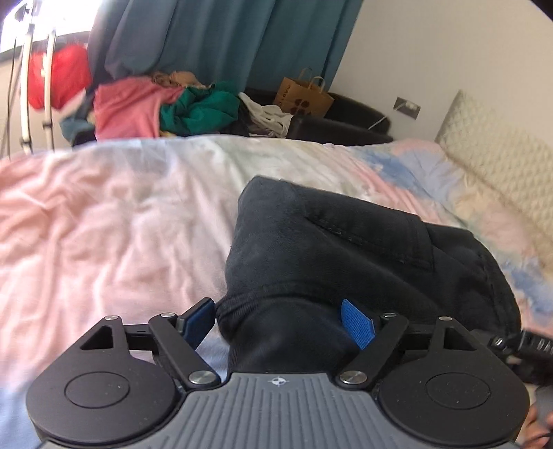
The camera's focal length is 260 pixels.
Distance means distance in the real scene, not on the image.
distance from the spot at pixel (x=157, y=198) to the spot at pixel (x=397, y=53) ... 62 in
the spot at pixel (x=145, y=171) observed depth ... 11 in
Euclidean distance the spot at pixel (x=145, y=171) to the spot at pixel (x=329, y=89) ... 66 in
